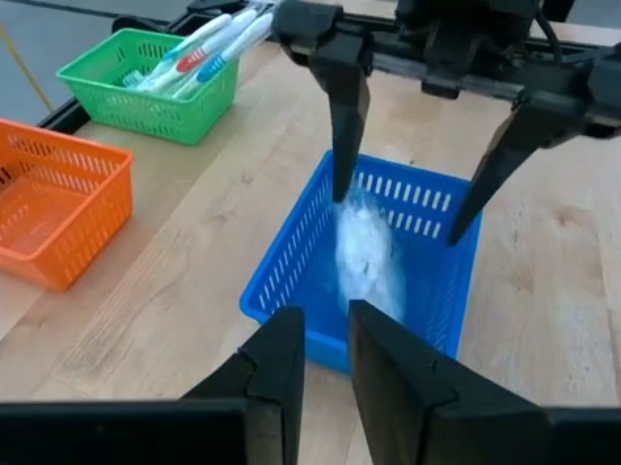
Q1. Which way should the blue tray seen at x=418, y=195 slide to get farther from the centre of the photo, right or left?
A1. right

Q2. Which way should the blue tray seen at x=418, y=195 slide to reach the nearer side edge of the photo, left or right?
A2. right

